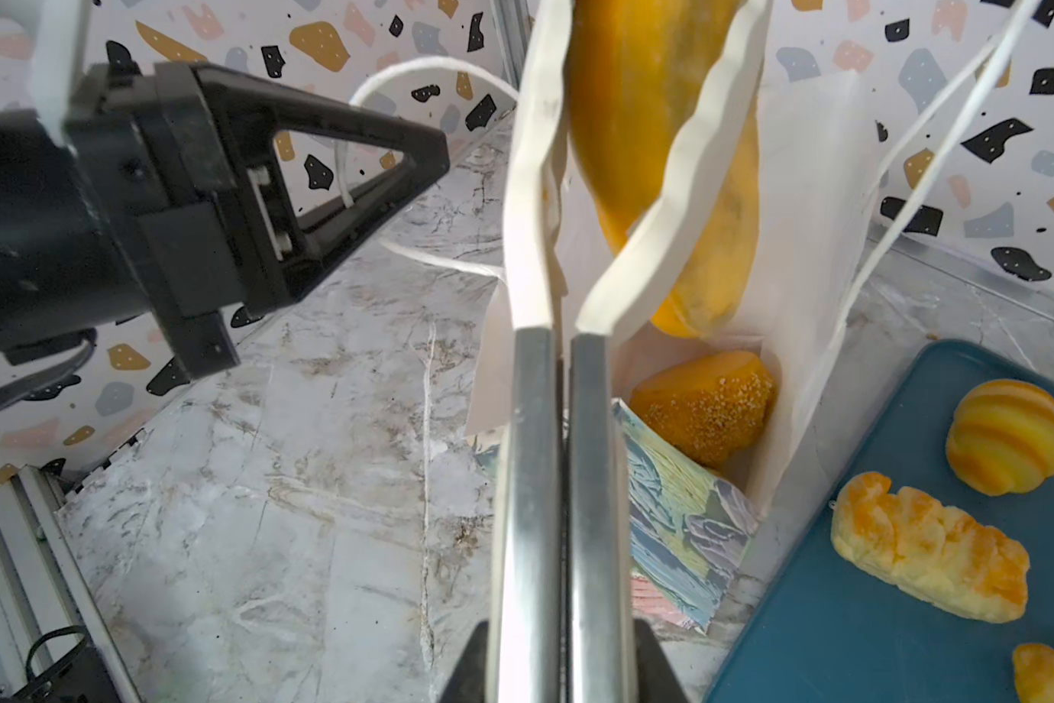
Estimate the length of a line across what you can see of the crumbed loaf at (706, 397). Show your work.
Actual span ≈ 6.0 cm
Edges: (681, 365), (746, 448)
Span in pixels = √((746 − 681)² + (448 − 365)²) = 105 px
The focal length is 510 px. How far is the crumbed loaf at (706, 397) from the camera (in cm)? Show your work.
Depth = focal length × actual span ÷ span in pixels = 510 × 6.0 ÷ 105 = 29.1 cm
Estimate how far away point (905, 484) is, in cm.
39.3
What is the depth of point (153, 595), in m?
0.438
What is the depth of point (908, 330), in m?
0.464
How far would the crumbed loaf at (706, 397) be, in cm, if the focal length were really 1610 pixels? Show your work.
Depth = focal length × actual span ÷ span in pixels = 1610 × 6.0 ÷ 105 = 92.0 cm
